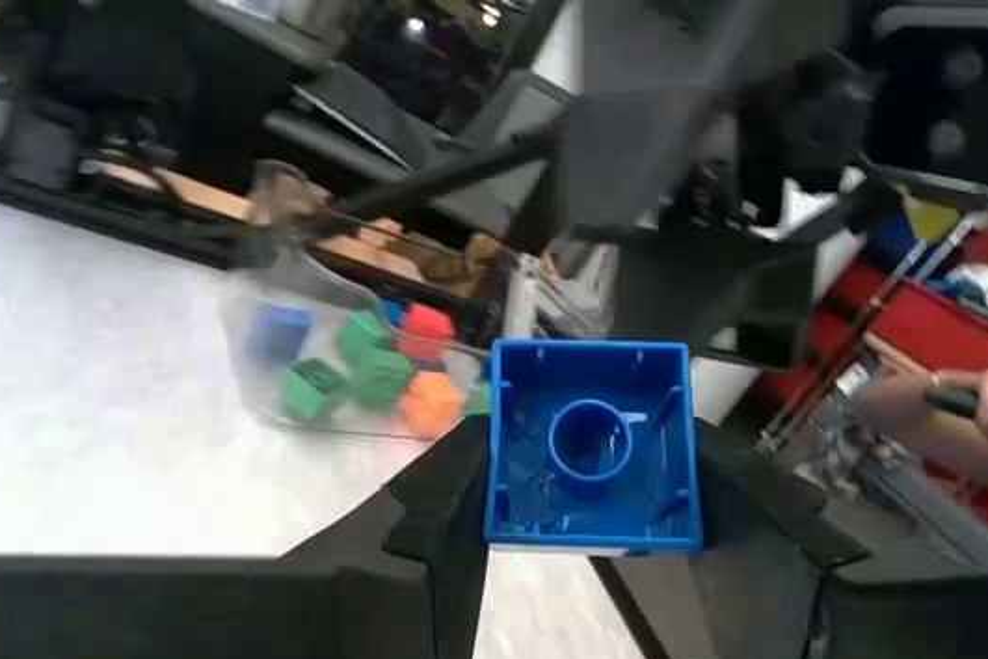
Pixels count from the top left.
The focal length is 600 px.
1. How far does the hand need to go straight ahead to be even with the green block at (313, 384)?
In the gripper's forward direction, the gap from the tips to the green block at (313, 384) measures 22.5 centimeters.
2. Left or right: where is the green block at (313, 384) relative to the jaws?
In the photo, the green block at (313, 384) is found to the left of the gripper.
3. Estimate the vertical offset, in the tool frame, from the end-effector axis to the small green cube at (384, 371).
For the arm to point straight at the small green cube at (384, 371), its up/down shift in the gripper's own frame is 8.8 centimeters down.
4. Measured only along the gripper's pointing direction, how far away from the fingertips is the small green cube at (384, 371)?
To be level with the small green cube at (384, 371), the gripper must still advance 24.5 centimeters.
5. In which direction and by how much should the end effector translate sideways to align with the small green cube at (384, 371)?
Measured sideways from the fingers, the position of the small green cube at (384, 371) is 9.1 centimeters left.
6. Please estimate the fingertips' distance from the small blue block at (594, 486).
The straight-line distance between the gripper tips and the small blue block at (594, 486) is 1.5 centimeters.
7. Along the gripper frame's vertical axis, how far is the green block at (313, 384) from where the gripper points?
The gripper's vertical error to the green block at (313, 384), expressed in its own frame, is 8.8 centimeters down.
